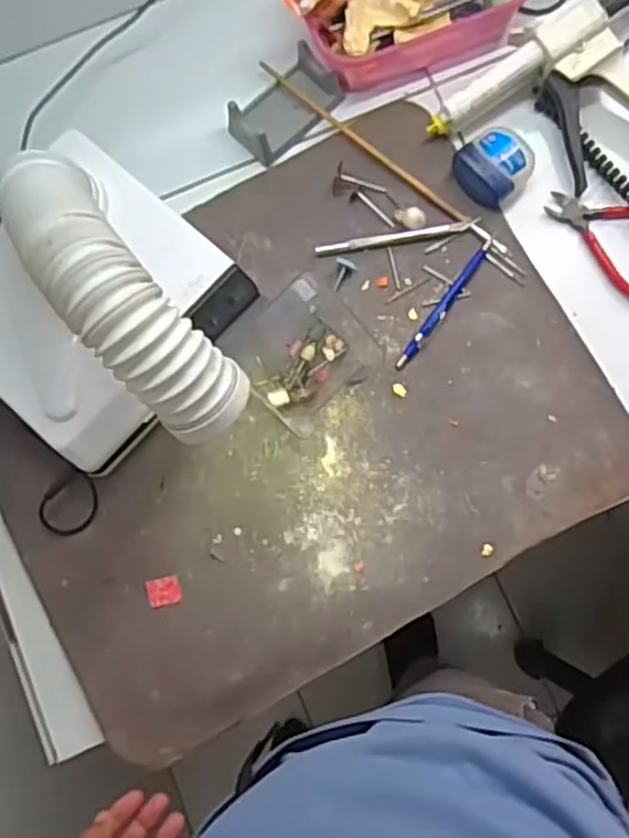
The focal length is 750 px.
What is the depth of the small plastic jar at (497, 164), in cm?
64.1
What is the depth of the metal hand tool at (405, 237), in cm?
64.6
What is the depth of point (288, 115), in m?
0.645
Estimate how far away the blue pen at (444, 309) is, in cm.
63.2
